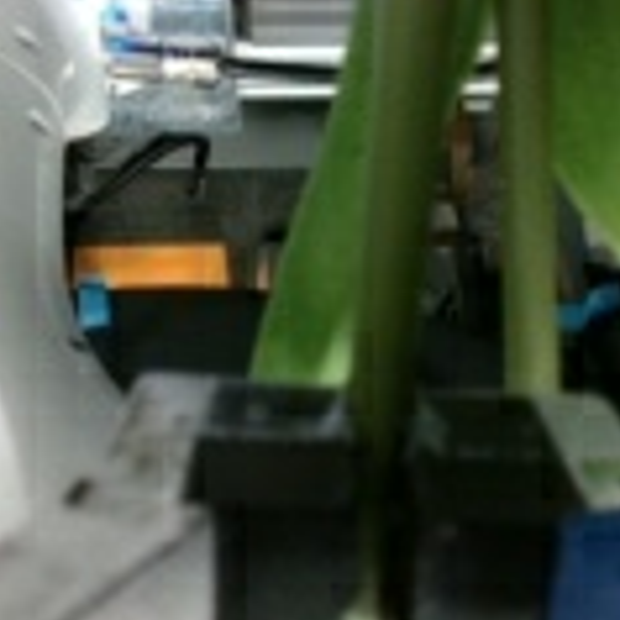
How far from the camera would you say pixel x=28, y=197 is? (Unit: inches) No need to be exact. Digits only. 12
distance from camera to pixel x=65, y=386? (Unit: inches) No need to be exact. Digits only. 11
Estimate the camera's range to pixel x=244, y=291. (Unit: inches) No need to be exact. Digits only. 43
How far from the camera would you say pixel x=23, y=281 is? (Unit: inches) No need to be exact. Digits only. 11
Length of the straight line joining pixel x=176, y=223 and pixel x=28, y=197? (Unit: inches) No need to be exact. Digits only. 75
Distance of pixel x=244, y=291 relative to pixel x=65, y=386? (Unit: inches) No need to be exact. Digits only. 32
What's the depth of pixel x=233, y=28 in this frame? (Unit: inches) No need to be exact. Digits only. 21
